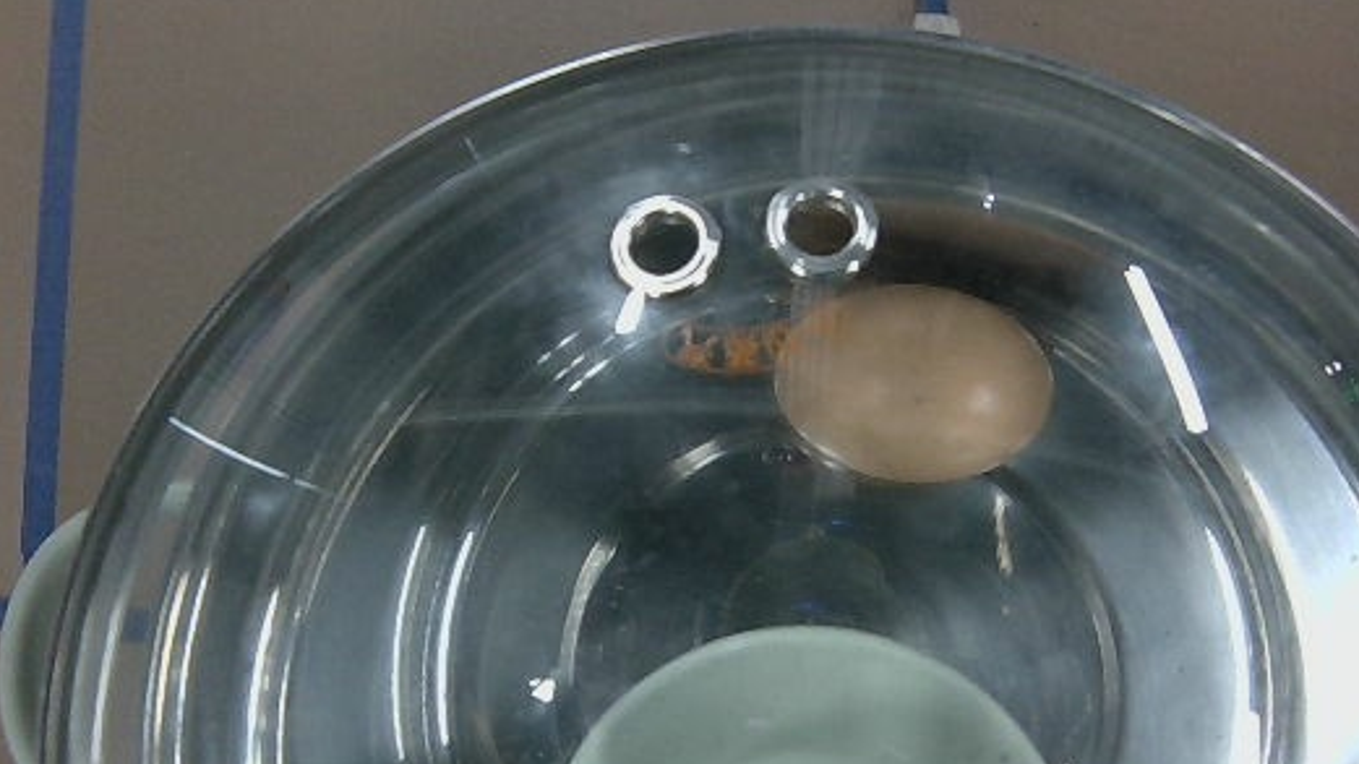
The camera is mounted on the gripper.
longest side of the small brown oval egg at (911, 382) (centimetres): 6
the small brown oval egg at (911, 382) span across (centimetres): 4
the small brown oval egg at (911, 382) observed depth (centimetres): 25
